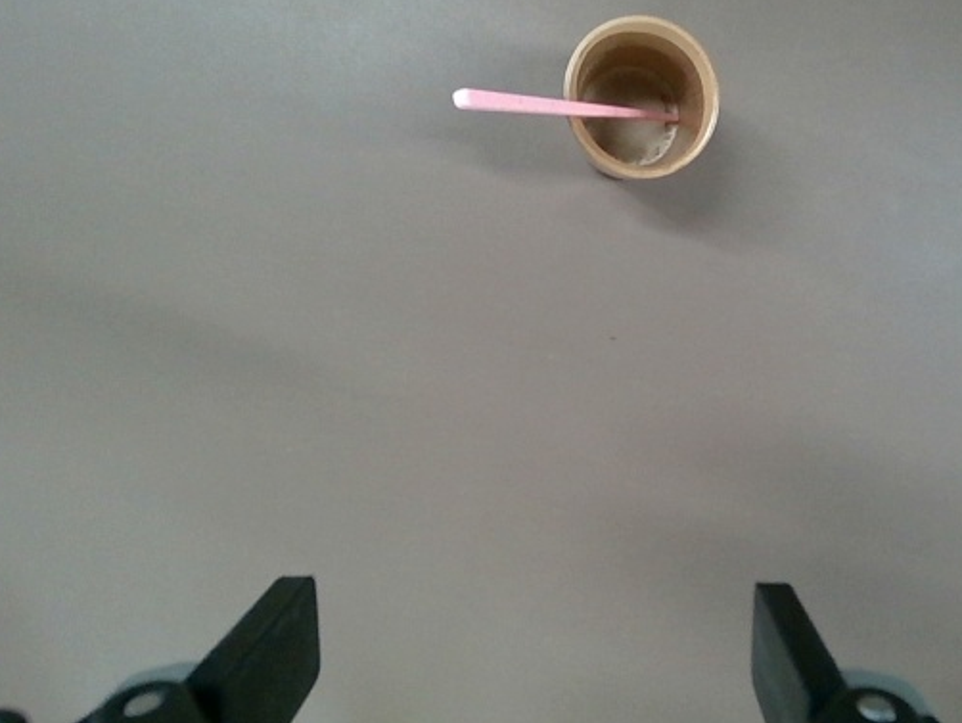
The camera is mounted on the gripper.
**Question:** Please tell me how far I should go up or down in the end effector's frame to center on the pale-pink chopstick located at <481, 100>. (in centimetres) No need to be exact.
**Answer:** Moving 14 centimeters up aligns it.

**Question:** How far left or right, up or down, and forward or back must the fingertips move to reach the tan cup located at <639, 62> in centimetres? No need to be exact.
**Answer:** The fingertips need to go 4 centimeters right, 19 centimeters up and 32 centimeters forward.

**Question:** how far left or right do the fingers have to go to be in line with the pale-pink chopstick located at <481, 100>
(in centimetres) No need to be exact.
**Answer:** About 4 centimeters left.

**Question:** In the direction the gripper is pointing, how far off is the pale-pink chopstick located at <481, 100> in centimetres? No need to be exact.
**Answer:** Around 18 centimeters to go.

